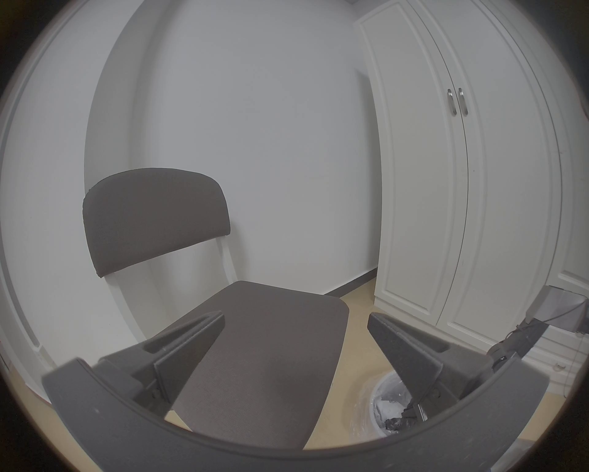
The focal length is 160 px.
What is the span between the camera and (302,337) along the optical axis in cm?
27.4

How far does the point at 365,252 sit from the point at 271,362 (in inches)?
40.06

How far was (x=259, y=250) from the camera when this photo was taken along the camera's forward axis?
2.269 ft

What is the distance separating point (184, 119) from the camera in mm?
433

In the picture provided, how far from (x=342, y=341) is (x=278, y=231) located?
53.7 cm

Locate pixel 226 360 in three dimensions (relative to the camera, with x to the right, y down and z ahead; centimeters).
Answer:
(-11.9, 21.9, 22.1)

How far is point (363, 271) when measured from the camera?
1.109 metres

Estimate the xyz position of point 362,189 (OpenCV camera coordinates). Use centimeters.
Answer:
(43.7, -30.1, 93.6)

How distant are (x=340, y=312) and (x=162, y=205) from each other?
48.0 centimetres

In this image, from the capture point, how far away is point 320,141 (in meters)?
0.729

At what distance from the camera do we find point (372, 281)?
1155mm

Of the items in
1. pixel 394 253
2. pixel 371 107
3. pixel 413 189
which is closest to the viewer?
pixel 413 189

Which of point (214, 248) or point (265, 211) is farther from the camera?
point (265, 211)

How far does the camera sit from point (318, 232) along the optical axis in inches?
32.58

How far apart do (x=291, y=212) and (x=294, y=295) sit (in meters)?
0.423

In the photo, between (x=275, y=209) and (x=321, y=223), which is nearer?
(x=275, y=209)

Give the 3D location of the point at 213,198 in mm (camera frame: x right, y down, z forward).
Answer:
(-237, -114, 430)

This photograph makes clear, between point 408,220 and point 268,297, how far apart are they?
0.676 metres

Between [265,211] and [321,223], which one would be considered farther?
[321,223]

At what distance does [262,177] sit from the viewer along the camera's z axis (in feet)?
2.084

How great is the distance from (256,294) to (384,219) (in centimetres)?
69.3

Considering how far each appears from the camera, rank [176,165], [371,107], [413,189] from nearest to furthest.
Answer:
[176,165], [413,189], [371,107]

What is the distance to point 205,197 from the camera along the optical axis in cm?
40.4
